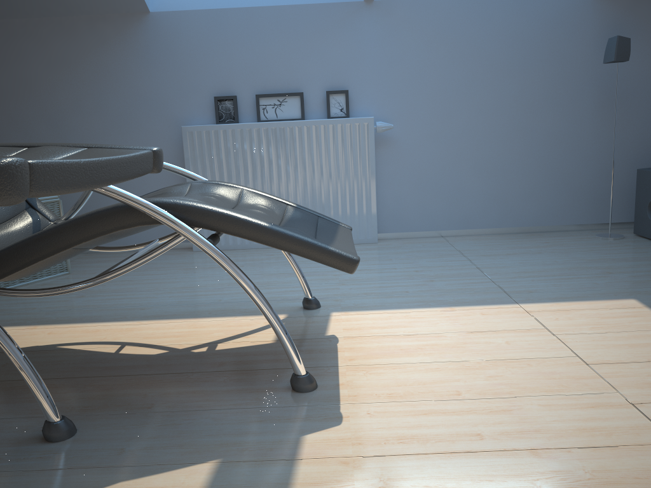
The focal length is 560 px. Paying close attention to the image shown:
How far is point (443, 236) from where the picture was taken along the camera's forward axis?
3756 mm

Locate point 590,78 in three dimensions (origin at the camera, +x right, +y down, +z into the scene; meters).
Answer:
(1.68, -1.05, 3.56)

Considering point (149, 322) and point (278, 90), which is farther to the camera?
point (278, 90)

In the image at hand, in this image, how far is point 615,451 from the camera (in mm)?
1215

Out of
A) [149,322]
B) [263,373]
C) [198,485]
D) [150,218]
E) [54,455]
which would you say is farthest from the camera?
[149,322]

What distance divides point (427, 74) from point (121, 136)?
78.7 inches

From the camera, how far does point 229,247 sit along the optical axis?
365 cm

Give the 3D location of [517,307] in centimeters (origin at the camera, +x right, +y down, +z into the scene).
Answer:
(75, 25, 221)

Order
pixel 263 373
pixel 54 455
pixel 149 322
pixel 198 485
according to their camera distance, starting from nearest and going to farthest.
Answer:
pixel 198 485 → pixel 54 455 → pixel 263 373 → pixel 149 322

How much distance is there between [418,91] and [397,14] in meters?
0.48

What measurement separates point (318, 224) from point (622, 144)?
2.58m

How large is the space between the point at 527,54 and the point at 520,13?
251 millimetres

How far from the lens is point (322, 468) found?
1.20 metres

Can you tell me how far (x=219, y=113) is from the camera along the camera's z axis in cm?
357

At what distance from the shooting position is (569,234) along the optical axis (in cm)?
361

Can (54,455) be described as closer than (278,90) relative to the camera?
Yes

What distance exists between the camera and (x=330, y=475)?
3.87 feet

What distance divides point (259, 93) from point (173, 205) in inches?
87.3

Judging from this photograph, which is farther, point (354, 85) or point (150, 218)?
point (354, 85)

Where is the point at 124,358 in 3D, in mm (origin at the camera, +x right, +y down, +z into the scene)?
(-671, 382, 1885)

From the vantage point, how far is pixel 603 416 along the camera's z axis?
1361 mm

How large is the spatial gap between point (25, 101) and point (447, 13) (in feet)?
8.94

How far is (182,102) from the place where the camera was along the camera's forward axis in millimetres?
3599
